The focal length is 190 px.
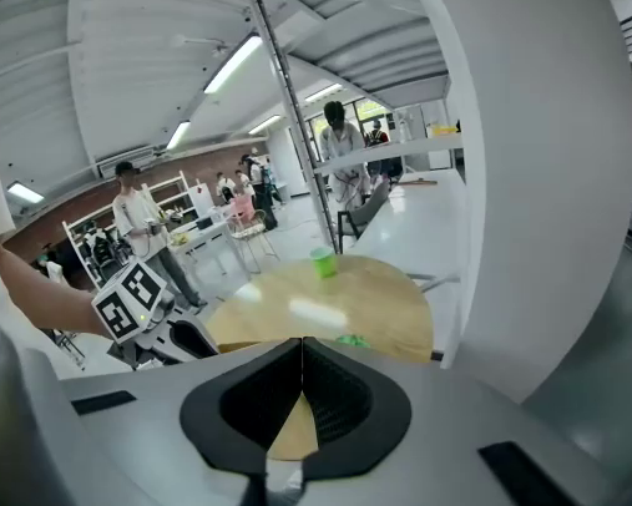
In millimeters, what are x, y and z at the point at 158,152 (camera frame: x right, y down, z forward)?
(-3506, -2208, 3118)

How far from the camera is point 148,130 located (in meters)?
2.40

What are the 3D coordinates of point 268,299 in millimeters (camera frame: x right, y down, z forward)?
(-142, 142, 551)

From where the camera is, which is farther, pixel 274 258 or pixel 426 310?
pixel 274 258

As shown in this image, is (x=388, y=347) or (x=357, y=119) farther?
(x=357, y=119)

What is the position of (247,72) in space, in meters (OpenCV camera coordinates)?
(-1.063, -2.821, 2.130)

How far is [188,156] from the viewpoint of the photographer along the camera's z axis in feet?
12.25

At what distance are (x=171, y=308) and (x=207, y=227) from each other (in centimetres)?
196.9

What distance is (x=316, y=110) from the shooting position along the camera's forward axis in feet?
14.15

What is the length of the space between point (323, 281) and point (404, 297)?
0.24m

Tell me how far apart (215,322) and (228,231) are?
60.54 inches

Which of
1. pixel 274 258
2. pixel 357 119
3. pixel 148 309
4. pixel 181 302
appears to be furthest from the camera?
pixel 357 119

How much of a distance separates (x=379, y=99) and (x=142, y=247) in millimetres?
2474

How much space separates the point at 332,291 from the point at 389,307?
0.16 metres

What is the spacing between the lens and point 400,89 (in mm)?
1050

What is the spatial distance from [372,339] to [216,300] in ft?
7.14

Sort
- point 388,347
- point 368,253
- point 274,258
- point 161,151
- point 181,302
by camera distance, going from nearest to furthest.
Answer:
point 388,347 → point 368,253 → point 181,302 → point 274,258 → point 161,151

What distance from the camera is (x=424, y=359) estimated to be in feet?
0.87

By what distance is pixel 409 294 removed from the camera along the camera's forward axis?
1.329ft

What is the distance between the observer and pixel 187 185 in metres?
3.85

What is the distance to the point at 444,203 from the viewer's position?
102.5 centimetres

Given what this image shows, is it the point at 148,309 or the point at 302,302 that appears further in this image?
the point at 302,302

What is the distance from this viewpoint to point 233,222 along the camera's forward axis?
3622 millimetres
